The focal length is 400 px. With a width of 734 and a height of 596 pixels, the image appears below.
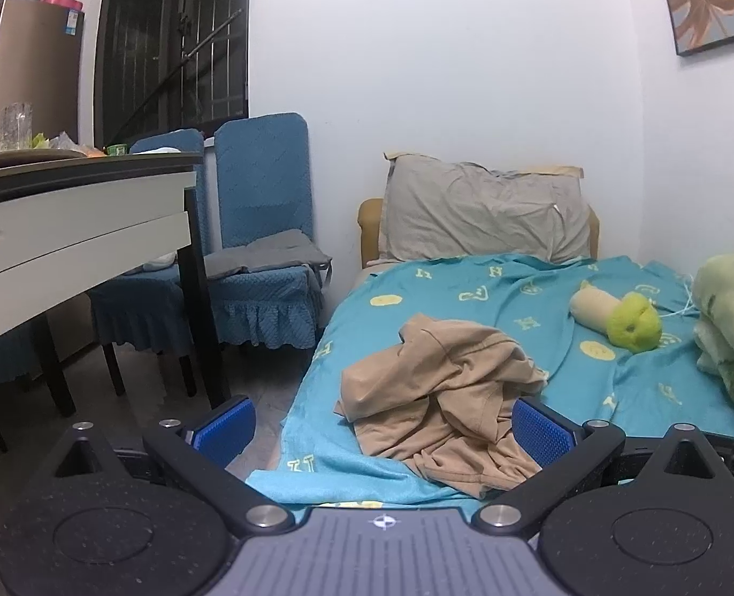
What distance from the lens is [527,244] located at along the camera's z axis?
1175 millimetres

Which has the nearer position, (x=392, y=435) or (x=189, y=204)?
(x=392, y=435)

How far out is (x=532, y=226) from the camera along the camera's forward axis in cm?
117.0

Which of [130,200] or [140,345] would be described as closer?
[130,200]

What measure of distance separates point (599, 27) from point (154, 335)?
6.751ft

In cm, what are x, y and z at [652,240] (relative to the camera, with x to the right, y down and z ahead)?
(111.0, -23.1, 124.8)

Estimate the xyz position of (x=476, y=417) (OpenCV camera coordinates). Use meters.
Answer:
(0.120, 0.131, 0.412)

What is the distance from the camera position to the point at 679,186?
1.04 metres

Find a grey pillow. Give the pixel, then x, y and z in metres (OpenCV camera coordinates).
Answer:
(483,210), at (0.364, -0.277, 1.194)

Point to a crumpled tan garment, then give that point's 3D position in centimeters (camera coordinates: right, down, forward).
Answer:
(435, 397), at (7.9, 11.5, 44.8)

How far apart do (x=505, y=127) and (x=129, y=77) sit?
5.901 ft

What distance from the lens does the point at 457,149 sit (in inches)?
54.38

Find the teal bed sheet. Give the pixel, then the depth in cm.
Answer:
(568, 376), 54.6 cm

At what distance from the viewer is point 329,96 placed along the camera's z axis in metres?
1.39

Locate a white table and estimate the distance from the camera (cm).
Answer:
(60, 242), 48.2 cm

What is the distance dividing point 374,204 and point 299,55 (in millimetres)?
694

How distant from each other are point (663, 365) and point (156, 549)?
2.487ft

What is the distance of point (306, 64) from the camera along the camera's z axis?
136.3 cm

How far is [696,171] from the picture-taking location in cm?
93.5

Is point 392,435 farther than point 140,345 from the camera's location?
No

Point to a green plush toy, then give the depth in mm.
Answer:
(633,325), 608 mm

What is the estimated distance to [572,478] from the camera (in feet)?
0.22
